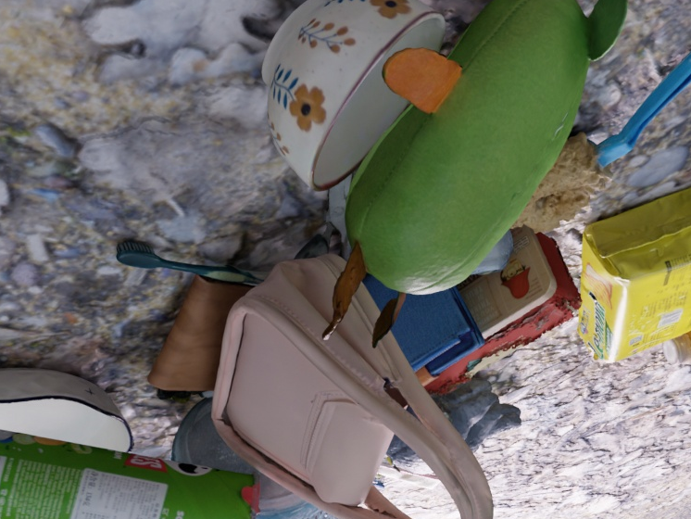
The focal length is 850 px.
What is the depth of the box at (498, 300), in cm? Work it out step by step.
Endpoints: (416, 372), (572, 279)
Physical size: about 15.8 cm
Apparent size = sqrt((572 - 416)^2 + (372 - 279)^2) = 182 px
Distance from the camera = focal length * physical size / apparent size = 850 * 15.8 / 182 = 73.8 cm
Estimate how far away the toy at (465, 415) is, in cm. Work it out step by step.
Endpoints: (389, 458), (510, 404)
Physical size: about 14.2 cm
Apparent size = sqrt((510 - 389)^2 + (458 - 404)^2) = 133 px
Distance from the camera = focal length * physical size / apparent size = 850 * 14.2 / 133 = 90.8 cm
